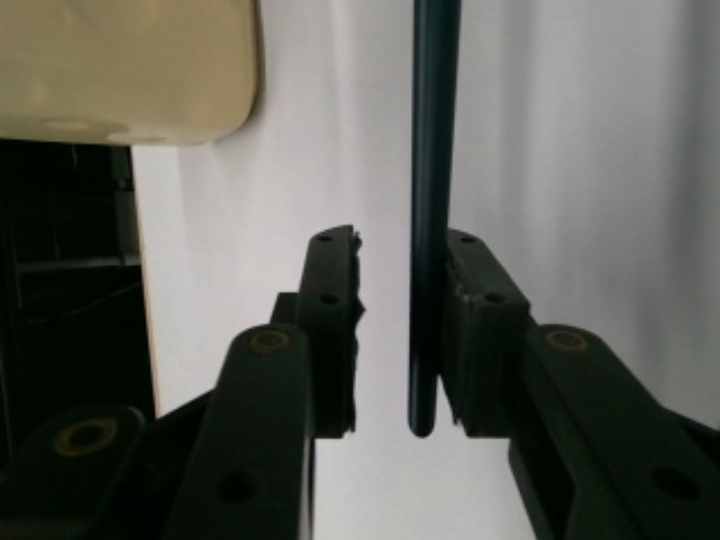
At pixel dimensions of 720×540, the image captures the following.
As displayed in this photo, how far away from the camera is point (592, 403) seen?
0.060 m

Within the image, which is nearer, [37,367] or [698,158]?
[698,158]

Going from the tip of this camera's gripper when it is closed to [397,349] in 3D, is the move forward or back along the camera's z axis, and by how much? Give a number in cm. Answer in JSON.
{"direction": "forward", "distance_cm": 6.2}

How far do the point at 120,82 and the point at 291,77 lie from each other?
6.6cm

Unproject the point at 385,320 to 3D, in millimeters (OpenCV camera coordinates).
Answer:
(9, 18, 173)

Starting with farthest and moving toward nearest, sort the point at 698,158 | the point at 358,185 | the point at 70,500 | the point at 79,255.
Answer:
the point at 79,255
the point at 358,185
the point at 698,158
the point at 70,500

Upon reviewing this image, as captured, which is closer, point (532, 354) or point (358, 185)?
point (532, 354)

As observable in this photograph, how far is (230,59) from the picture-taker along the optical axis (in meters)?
0.210

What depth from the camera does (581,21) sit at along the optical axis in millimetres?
109

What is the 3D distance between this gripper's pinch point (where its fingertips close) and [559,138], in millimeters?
51

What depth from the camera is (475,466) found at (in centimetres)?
14.6

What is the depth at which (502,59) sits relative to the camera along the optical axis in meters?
0.126

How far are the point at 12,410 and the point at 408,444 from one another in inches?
42.46

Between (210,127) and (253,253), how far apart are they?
65mm

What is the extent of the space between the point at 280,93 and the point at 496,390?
7.00 inches

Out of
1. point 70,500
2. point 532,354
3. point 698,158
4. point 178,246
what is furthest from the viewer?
point 178,246

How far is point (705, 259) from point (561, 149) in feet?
0.129

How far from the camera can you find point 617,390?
63 mm

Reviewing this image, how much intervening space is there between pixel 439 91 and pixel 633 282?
0.066m

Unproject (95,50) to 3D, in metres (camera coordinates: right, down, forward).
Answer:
(-0.095, -0.079, 0.175)

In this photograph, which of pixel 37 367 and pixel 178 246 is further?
pixel 37 367

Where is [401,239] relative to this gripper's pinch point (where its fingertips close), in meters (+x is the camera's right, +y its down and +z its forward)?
(0.009, -0.006, 0.055)

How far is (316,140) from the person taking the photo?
197 mm

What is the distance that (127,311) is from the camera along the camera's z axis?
70.81 inches

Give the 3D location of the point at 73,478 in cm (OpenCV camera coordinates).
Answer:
(-3.1, 2.2, 5.2)

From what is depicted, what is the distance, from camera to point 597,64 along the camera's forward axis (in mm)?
107

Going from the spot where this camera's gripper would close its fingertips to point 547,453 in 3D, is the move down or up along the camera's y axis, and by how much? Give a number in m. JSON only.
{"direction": "down", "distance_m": 0.030}
